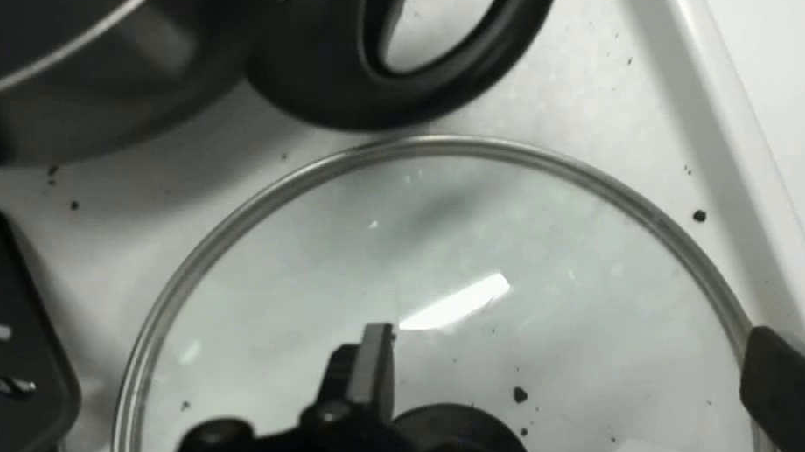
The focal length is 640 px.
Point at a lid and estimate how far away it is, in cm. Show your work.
Pixel: (469, 239)
Endpoints: (133, 355), (739, 307)
Span in pixels = √((739 − 133)² + (355 − 307)²) = 608 px
Actual span ≈ 23.6 cm
Depth = focal length × actual span ÷ span in pixels = 640 × 23.6 ÷ 608 = 24.8 cm
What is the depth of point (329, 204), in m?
0.25
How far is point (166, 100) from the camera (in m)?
0.19
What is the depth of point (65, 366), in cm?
22.7
